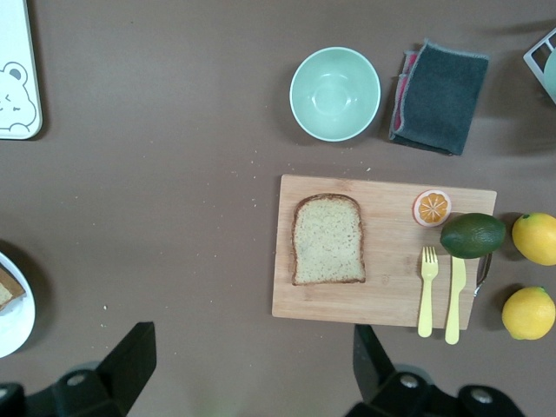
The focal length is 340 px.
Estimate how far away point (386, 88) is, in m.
0.488
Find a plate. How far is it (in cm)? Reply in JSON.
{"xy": [18, 314], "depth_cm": 56.2}
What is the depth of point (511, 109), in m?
0.489
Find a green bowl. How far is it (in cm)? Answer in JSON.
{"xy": [334, 90], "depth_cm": 47.6}
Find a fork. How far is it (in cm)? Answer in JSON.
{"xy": [429, 264], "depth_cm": 52.1}
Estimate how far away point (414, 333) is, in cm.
57.4
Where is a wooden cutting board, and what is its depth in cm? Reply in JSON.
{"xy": [388, 299], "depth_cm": 54.8}
